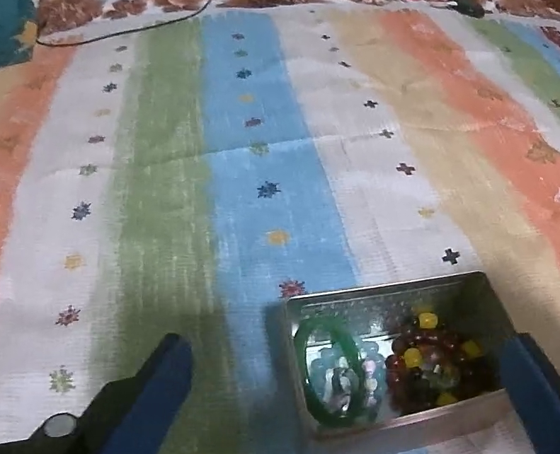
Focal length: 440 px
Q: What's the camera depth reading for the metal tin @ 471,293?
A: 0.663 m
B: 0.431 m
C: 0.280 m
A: C: 0.280 m
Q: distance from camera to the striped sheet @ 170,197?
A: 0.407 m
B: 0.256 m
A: A: 0.407 m
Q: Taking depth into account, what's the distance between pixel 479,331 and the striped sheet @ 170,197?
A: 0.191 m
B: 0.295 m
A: B: 0.295 m
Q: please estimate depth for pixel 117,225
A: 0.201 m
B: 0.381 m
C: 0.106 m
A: B: 0.381 m
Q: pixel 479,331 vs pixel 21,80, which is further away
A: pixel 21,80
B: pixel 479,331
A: A: pixel 21,80
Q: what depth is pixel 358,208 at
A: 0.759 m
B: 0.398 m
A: B: 0.398 m
